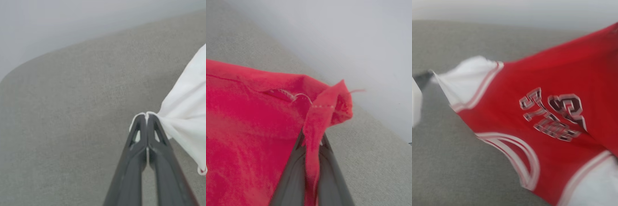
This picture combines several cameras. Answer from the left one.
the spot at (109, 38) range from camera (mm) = 394
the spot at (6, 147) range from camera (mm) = 352
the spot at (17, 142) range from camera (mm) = 350
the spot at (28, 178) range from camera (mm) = 313
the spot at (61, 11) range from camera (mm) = 443
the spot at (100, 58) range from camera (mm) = 377
